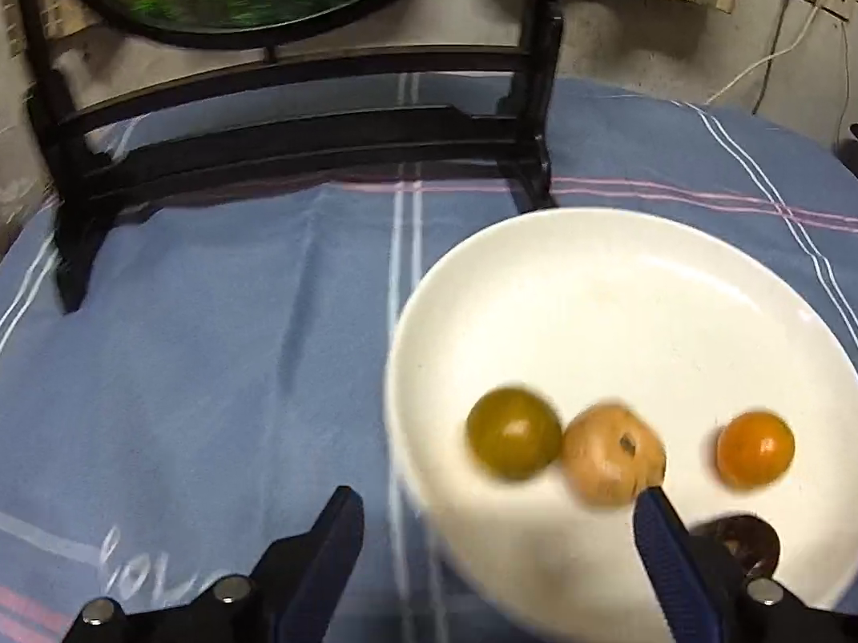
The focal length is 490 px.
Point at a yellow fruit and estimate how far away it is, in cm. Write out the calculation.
Location: (512, 425)
Opposite edges: (480, 399), (546, 466)
Span in the image = √((546 − 480)² + (466 − 399)²) = 94 px
Real span ≈ 3.7 cm
Depth = focal length × real span / span in the image = 490 × 3.7 / 94 = 19.3 cm
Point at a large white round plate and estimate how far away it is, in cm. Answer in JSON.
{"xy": [583, 306], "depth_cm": 27.1}
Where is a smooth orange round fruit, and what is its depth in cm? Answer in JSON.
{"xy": [757, 444], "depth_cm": 19.3}
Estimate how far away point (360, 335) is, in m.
0.251
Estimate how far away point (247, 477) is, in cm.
19.6
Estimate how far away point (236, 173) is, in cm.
29.3
